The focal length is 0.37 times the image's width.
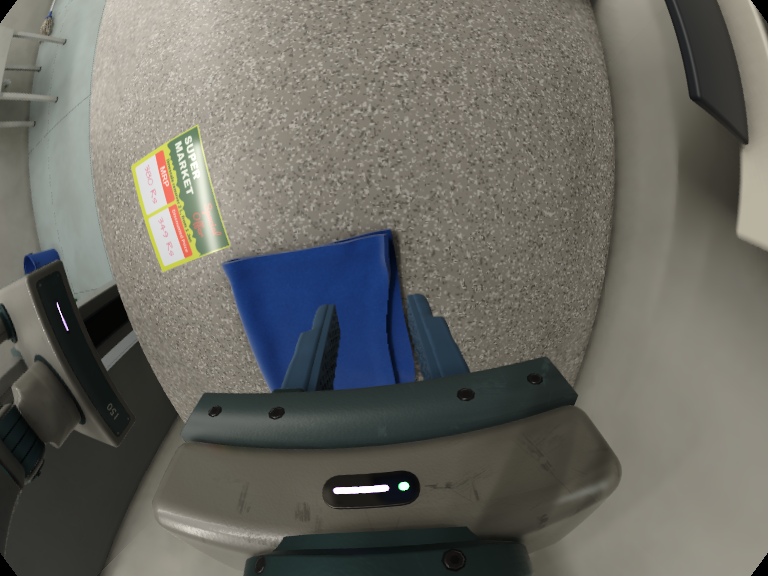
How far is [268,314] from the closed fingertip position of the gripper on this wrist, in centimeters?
14.3

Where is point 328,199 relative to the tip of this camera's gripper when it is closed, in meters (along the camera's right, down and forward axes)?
(-0.041, -0.092, 0.068)

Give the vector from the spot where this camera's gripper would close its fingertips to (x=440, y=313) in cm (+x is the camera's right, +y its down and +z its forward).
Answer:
(6.4, 1.1, 11.8)

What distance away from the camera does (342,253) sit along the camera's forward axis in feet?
0.78

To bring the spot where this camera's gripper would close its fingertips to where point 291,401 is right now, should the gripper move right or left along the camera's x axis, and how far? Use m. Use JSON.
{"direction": "left", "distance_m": 0.019}

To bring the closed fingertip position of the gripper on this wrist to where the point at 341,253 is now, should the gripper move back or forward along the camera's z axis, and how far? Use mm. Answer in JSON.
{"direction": "forward", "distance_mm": 75}

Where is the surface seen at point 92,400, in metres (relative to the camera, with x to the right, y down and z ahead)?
(-0.507, 0.196, 0.269)

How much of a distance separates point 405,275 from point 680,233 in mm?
284

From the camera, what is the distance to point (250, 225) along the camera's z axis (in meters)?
0.23

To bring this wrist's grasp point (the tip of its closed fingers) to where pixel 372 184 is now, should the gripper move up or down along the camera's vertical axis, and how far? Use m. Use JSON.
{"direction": "up", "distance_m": 0.104}

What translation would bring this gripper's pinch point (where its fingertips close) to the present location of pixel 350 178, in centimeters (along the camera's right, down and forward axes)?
(-2.2, -10.9, 6.3)

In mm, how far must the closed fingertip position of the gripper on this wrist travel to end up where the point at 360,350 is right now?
129

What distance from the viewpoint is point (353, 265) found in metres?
0.25

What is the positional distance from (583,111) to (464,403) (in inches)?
12.59

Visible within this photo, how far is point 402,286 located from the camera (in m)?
0.27

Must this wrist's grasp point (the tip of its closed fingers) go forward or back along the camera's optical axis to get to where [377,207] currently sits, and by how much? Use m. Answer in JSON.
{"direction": "forward", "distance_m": 0.074}

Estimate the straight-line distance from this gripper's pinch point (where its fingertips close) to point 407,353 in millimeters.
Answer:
142

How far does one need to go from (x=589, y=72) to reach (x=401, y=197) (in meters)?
0.27

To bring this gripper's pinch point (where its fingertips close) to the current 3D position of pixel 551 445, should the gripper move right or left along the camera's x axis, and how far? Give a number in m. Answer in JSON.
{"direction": "right", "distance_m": 0.043}

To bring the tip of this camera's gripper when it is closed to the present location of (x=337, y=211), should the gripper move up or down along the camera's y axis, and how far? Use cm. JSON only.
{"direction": "up", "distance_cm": 8.2}
